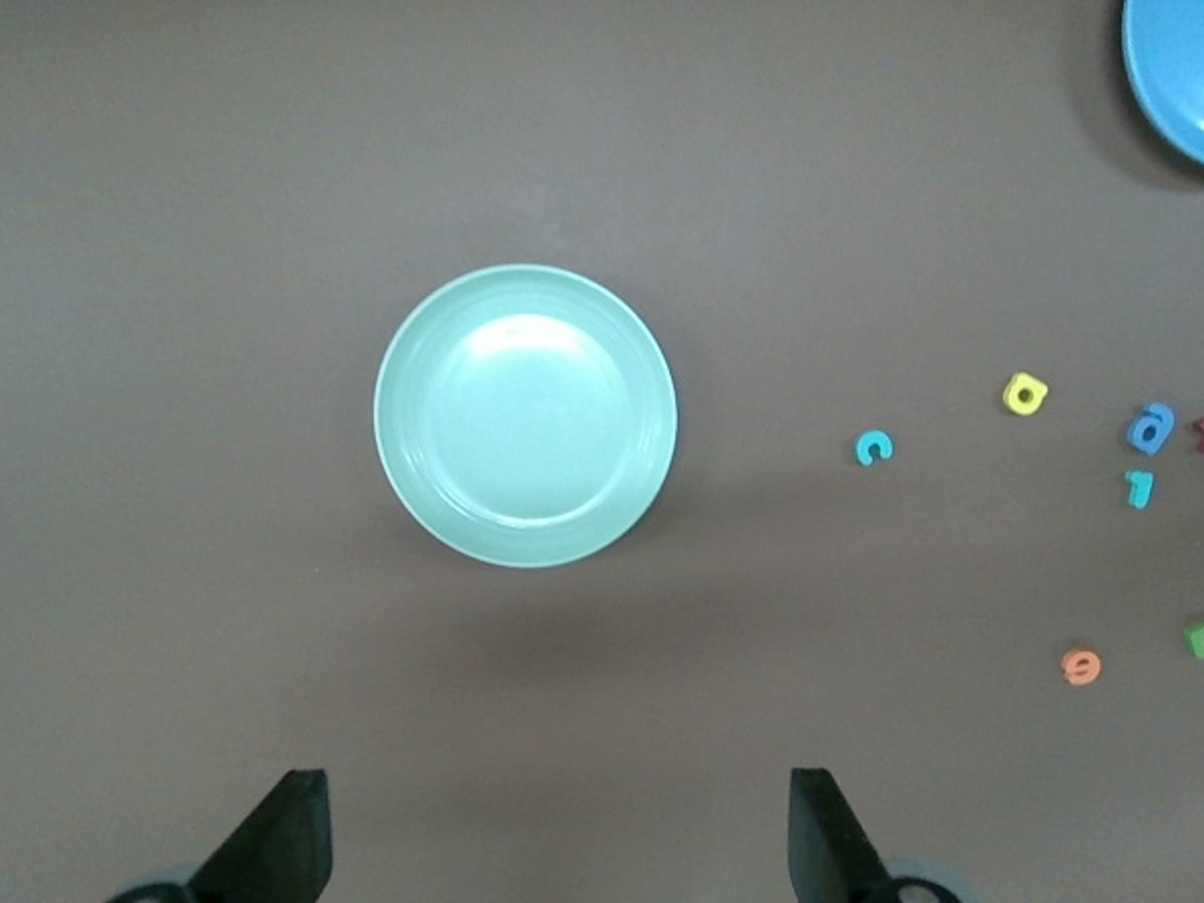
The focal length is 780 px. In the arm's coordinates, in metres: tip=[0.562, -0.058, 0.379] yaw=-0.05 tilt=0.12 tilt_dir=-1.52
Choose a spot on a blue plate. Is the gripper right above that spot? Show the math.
Blue plate: at (527, 397)
Where the gripper would land: (589, 470)
Offset right in the picture ≈ -0.041 m
Offset up in the picture ≈ 0.051 m
Picture right, in the arm's axes = (cos(yaw), sin(yaw)) = (cos(-0.05), sin(-0.05)) = (0.999, -0.050)
Picture up, in the arm's axes = (-sin(yaw), cos(yaw)) = (0.050, 0.999)
Move = offset right × picture right + offset up × picture up = -0.041 × (0.999, -0.050) + 0.051 × (0.050, 0.999) = (-0.038, 0.053) m
Goal = tip + move = (0.562, -0.058) + (-0.038, 0.053) = (0.524, -0.005) m
Distance to move = √((-0.038)² + 0.053²) = 0.065 m
Lined up (within 0.02 m)? 0.065 ≥ 0.02, so no
